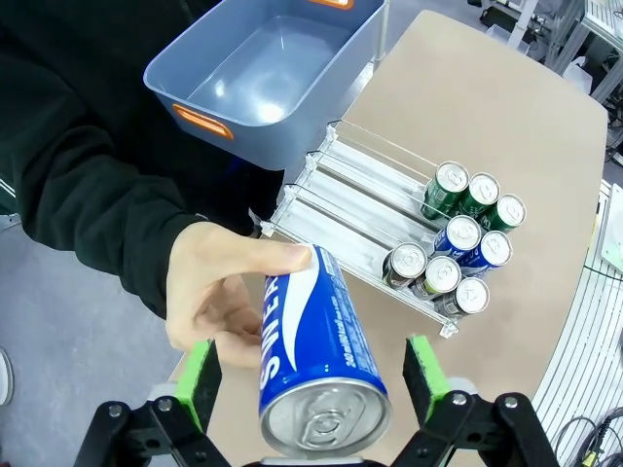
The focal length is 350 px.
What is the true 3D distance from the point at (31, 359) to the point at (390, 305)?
approximately 79.0 in
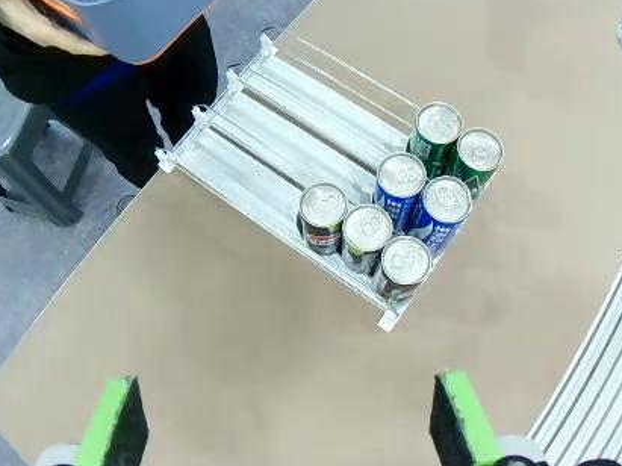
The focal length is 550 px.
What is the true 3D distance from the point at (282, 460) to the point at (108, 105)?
approximately 25.3 in
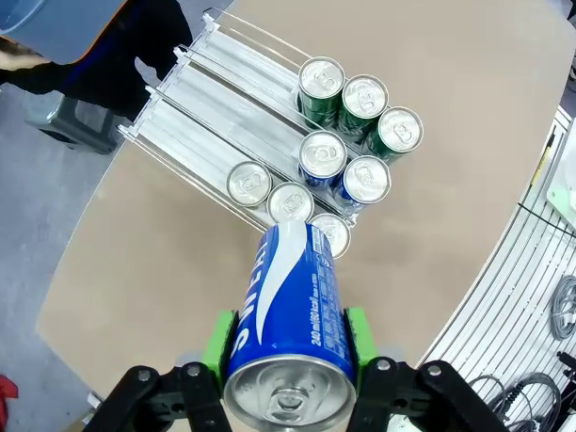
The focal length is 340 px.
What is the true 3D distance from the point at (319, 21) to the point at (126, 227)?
approximately 18.3 in
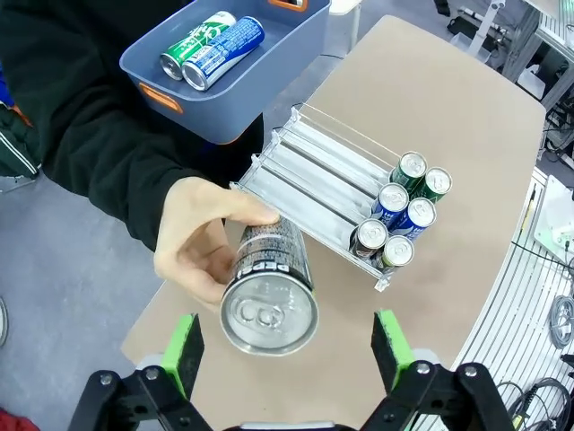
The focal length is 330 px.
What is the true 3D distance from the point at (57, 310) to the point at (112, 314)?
approximately 16.2 in
